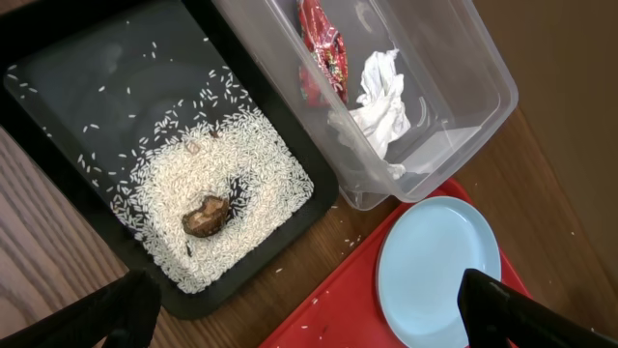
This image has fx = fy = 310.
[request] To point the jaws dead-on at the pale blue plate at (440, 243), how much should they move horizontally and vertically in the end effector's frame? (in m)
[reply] It's 0.166 metres right and 0.179 metres down.
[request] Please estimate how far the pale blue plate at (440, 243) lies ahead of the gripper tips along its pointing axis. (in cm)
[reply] 24.6 centimetres forward.
